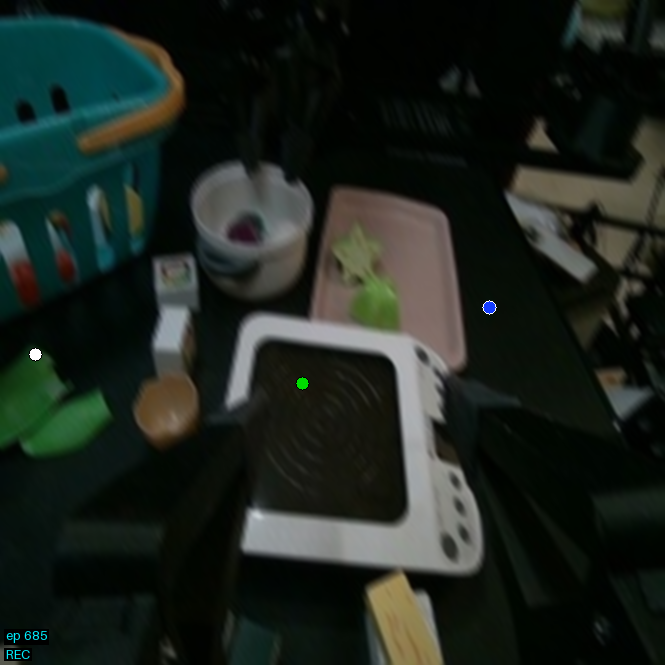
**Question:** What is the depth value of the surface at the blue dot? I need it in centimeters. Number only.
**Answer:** 45.7

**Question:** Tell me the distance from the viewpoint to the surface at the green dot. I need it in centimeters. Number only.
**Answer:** 31.7

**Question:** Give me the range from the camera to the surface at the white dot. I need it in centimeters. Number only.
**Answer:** 32.9

